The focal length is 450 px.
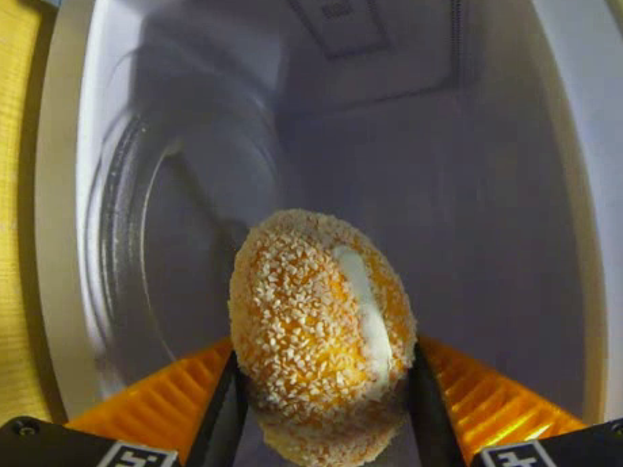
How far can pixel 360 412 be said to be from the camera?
114 millimetres

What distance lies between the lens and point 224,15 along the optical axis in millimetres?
204

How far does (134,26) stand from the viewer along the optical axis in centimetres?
17.7

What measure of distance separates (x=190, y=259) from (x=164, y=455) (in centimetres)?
14.6

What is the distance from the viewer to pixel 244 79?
277mm

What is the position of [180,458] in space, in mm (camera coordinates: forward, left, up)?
(81, 29, -58)

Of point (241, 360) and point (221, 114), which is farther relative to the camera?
point (221, 114)

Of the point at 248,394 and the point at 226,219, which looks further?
the point at 226,219

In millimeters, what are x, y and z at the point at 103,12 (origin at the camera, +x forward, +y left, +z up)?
(157, 98, 109)

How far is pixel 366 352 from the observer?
11.5 centimetres

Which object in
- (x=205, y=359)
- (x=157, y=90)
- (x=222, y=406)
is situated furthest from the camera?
(x=157, y=90)

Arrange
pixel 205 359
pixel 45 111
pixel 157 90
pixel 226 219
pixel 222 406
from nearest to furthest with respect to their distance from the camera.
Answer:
pixel 222 406
pixel 205 359
pixel 45 111
pixel 157 90
pixel 226 219

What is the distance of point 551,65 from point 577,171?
0.115ft

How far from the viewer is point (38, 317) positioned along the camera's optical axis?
173 mm

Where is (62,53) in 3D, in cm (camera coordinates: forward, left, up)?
(15.6, 11.4, 8.6)

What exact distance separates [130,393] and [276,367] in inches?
1.67

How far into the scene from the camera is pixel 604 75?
0.298ft

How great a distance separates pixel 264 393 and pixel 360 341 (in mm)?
32

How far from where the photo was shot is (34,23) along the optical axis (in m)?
0.165

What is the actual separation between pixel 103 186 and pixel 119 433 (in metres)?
0.116

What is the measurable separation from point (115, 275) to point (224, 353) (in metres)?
0.066

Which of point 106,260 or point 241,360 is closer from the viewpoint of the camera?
point 241,360

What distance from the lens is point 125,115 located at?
0.577ft
